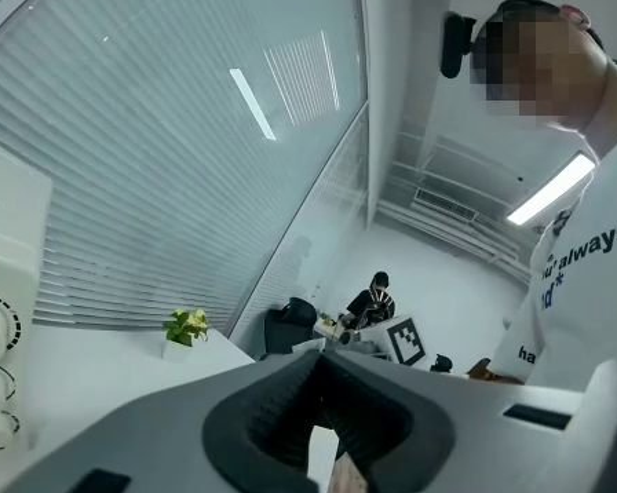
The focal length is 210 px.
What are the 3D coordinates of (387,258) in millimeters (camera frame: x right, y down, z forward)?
(1386, 204, 3486)

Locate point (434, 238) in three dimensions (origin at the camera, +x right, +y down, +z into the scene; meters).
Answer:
(2.320, -0.146, 3.462)

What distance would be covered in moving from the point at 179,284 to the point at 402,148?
351.4cm

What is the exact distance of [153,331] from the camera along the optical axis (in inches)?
20.47

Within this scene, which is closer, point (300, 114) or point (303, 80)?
point (303, 80)

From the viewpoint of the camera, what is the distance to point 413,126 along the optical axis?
2.56 metres

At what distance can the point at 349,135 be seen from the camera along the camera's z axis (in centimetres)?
126.2

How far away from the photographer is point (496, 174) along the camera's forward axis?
2260 millimetres

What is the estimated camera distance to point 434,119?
2187 mm

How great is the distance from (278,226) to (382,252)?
2.94 metres

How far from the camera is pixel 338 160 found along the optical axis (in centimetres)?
127.8

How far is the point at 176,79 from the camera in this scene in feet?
1.10

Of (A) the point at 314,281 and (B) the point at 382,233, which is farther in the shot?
(B) the point at 382,233

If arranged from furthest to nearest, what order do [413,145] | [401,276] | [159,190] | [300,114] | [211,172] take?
[401,276]
[413,145]
[300,114]
[211,172]
[159,190]

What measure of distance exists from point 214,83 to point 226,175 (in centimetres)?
26.0

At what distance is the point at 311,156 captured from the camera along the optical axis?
97.9cm

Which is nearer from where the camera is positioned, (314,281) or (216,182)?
(216,182)

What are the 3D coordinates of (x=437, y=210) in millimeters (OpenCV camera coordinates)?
(2075, -599, 2999)

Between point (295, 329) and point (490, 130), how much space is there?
3.09 meters

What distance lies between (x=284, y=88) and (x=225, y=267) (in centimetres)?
68.1

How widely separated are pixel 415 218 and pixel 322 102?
9.737ft

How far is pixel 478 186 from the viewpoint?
2.66 meters

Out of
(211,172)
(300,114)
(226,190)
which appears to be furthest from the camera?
(300,114)
